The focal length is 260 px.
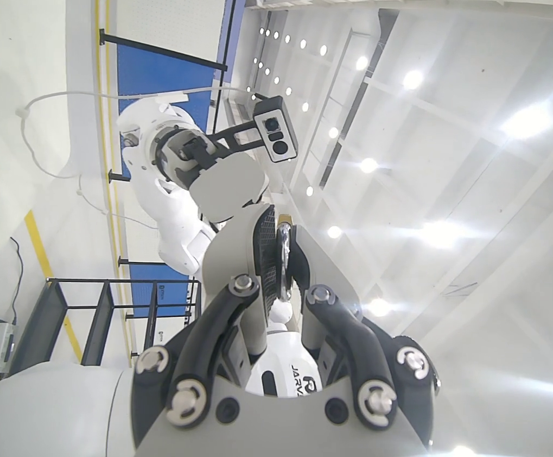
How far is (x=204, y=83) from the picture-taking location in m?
2.829

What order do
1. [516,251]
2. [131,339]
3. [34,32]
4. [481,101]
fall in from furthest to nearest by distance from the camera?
[131,339]
[481,101]
[516,251]
[34,32]

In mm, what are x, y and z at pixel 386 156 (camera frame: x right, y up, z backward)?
(3189, 2076, -7372)

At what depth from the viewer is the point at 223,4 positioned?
2385mm

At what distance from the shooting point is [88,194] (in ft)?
9.041

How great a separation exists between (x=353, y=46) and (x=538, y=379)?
10063 mm

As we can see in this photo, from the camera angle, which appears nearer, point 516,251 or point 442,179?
point 516,251

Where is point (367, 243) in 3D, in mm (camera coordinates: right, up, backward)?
(2750, -460, -7765)

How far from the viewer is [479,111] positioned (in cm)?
544.3

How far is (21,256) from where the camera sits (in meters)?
1.614

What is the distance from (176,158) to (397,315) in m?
7.769

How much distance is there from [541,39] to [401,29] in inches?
149.43

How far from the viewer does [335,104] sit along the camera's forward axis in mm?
9097

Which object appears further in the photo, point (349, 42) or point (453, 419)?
point (349, 42)

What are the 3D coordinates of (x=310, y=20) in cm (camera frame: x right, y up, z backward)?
(131.5, 819.5, -998.8)

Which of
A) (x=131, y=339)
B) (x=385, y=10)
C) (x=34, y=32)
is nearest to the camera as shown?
(x=34, y=32)

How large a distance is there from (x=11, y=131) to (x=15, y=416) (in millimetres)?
430

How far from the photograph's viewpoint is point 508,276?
4829 mm

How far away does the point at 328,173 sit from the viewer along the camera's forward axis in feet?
30.634

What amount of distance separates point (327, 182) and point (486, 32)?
218.33 inches

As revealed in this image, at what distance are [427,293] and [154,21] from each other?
718.8 centimetres

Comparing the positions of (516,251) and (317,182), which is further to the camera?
(317,182)

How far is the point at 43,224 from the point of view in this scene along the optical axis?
1884 mm
